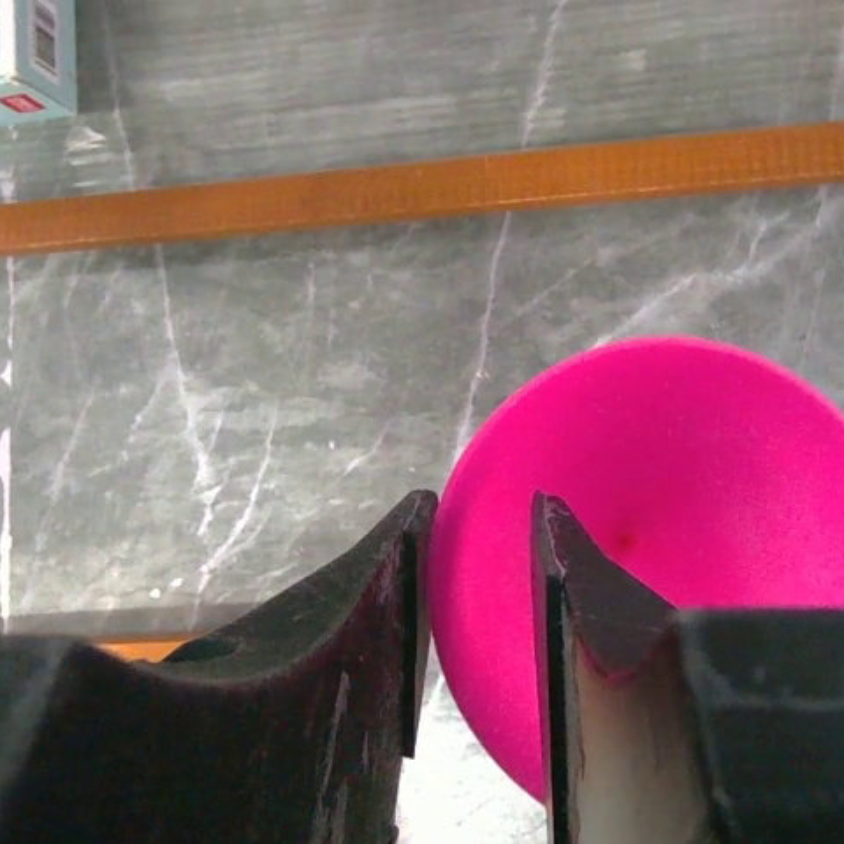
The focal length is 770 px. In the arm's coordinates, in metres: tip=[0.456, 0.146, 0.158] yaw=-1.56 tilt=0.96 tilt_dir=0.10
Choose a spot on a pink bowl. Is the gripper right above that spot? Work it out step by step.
Pink bowl: at (714, 470)
Going straight down, the gripper lands at: (483, 514)
Gap right in the image ≈ 0.044 m
Gap up in the image ≈ 0.009 m
Image right, in the arm's axes = (cos(yaw), sin(yaw)) = (cos(-1.56), sin(-1.56)) = (0.011, -1.000)
Image up, in the arm's axes = (-sin(yaw), cos(yaw)) = (1.000, 0.011)
Move = gap right · image right + gap up · image up = 0.044 · (0.011, -1.000) + 0.009 · (1.000, 0.011) = (0.009, -0.044) m
New position = tip + move = (0.456, 0.146) + (0.009, -0.044) = (0.465, 0.102) m
Length of the move = √(0.009² + (-0.044)²) = 0.045 m
Lined up (within 0.02 m)? 0.045 ≥ 0.02, so no
